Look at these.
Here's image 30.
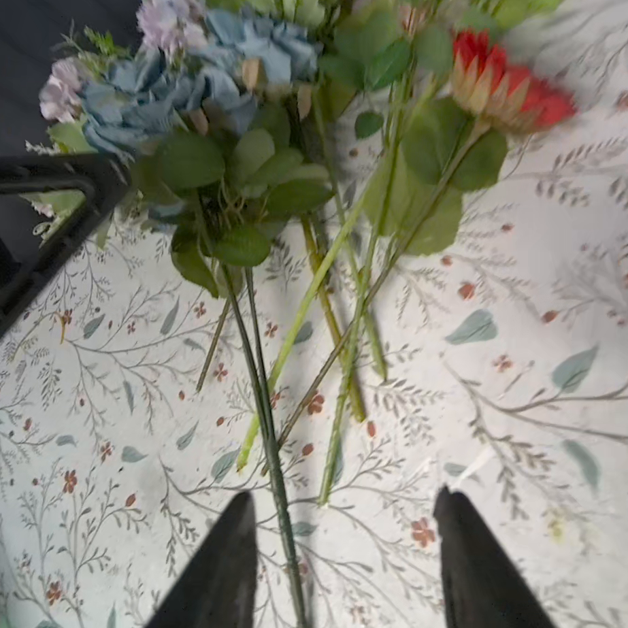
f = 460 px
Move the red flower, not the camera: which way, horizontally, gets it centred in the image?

Left

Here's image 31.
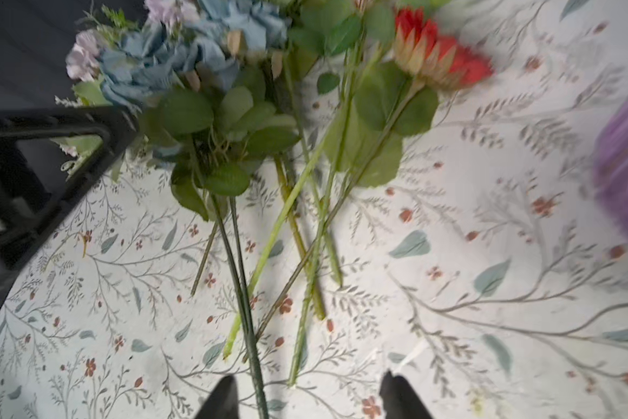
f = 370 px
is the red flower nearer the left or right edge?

Right

